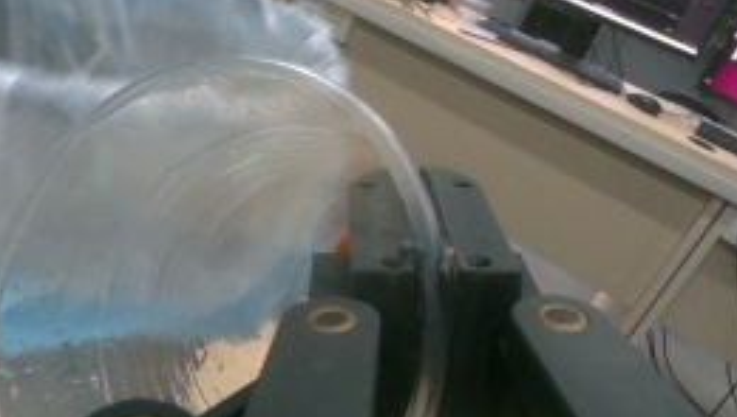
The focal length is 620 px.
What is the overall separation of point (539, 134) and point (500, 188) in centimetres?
17.5

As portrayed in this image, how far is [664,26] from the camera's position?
1.676 m

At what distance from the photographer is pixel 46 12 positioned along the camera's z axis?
1.015 feet

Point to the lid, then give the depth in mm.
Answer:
(177, 262), 164 mm

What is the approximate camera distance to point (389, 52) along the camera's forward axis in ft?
5.144

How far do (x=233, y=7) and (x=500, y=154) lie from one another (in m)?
1.305

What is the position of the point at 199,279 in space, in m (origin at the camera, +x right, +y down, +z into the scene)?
(-0.046, 0.019, 0.166)

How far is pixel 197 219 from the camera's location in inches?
6.38

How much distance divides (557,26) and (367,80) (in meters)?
0.624

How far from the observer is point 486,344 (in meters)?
0.080

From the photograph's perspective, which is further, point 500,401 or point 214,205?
point 214,205

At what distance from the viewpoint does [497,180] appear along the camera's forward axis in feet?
5.207

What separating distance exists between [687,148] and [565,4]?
0.601 metres

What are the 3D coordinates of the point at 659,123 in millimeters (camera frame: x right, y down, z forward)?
(703, -208, 1501)

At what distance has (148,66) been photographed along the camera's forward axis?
0.330 meters

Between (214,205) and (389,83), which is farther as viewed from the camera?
(389,83)

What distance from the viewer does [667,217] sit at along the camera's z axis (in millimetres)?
1457

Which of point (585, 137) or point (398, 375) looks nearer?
point (398, 375)
